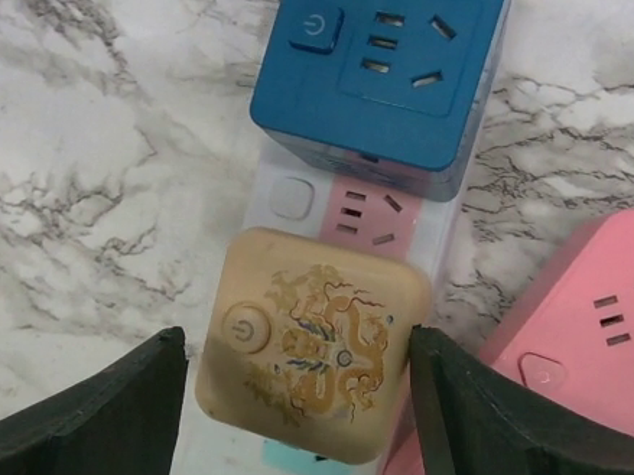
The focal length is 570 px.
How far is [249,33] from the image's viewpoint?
0.859ft

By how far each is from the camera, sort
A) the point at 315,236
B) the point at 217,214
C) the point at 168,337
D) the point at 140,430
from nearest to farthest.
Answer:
the point at 140,430 < the point at 168,337 < the point at 315,236 < the point at 217,214

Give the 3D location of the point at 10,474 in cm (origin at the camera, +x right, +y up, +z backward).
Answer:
(-3.6, -2.8, -6.5)

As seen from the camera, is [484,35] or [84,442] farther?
[484,35]

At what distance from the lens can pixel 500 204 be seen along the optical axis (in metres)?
0.225

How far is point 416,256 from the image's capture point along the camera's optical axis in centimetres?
20.5

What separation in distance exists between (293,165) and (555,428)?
0.513 ft

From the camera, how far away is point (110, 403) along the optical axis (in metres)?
0.096

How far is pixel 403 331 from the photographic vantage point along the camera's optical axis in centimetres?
14.5

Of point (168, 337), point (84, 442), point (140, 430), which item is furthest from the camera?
point (168, 337)

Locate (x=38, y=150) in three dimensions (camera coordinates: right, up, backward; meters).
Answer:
(-0.141, 0.044, -0.289)

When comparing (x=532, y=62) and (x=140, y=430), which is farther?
(x=532, y=62)

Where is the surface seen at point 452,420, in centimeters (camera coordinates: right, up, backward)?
(2.5, -3.4, -10.3)

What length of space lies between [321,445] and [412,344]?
1.43 inches

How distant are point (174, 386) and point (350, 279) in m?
0.052

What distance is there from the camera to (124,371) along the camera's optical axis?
112 mm

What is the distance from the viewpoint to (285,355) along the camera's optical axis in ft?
0.494

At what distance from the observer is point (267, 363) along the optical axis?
0.152m

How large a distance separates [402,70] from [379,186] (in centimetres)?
6.2

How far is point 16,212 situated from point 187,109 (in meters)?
0.107

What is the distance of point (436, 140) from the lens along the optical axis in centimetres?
14.5

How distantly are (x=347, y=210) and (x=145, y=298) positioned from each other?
0.372 ft

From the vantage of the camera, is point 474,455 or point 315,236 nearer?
point 474,455
